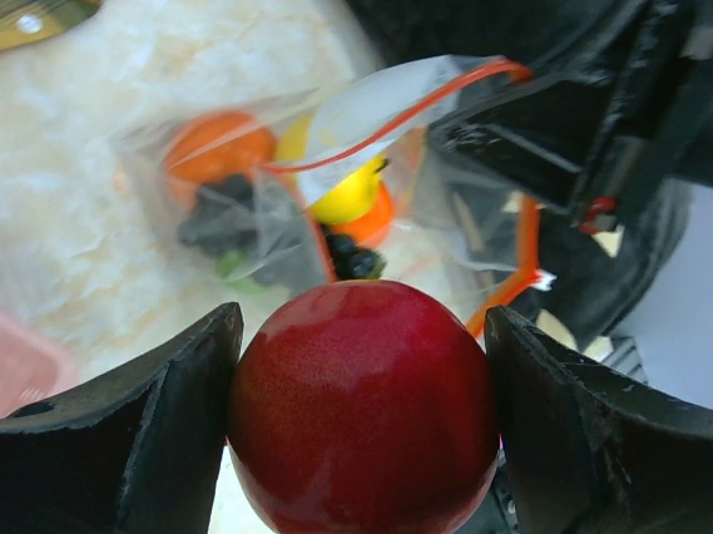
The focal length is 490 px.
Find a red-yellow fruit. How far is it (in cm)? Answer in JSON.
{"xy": [362, 436], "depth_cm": 10.9}
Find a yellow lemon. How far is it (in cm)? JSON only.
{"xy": [353, 194], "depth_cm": 32.5}
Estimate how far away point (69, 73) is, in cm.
34.1
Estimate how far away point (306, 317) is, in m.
0.126
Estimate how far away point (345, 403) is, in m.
0.112
